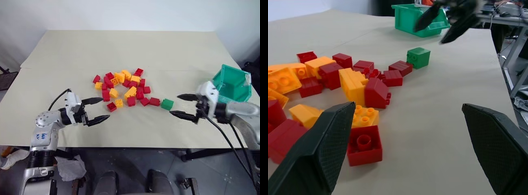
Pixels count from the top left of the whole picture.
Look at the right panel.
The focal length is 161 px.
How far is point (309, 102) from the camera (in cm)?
22.1
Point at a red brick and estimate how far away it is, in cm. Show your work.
Position in the image: (364, 144)
Endpoints: (360, 127), (366, 163)
Size in the image = √((366 - 360)² + (163 - 127)²) = 36 px
True size ≈ 3.1 cm
Depth = focal length × true size / size in the image = 161 × 3.1 / 36 = 13.9 cm
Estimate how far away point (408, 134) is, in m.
0.169
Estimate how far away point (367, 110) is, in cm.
17.3
